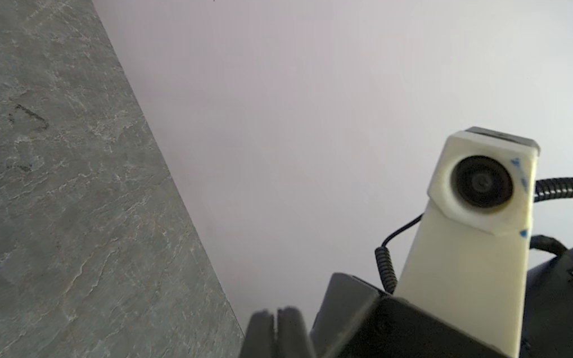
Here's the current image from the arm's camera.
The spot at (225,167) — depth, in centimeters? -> About 68.0 centimeters from the camera.
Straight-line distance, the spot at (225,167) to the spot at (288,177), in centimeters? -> Straight line: 11.5 centimeters.
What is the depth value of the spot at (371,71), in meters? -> I'd say 0.620 meters.
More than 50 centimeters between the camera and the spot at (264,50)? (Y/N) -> Y
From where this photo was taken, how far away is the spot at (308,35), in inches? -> About 24.8 inches.
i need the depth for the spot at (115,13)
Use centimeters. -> The depth is 68.4 centimeters.
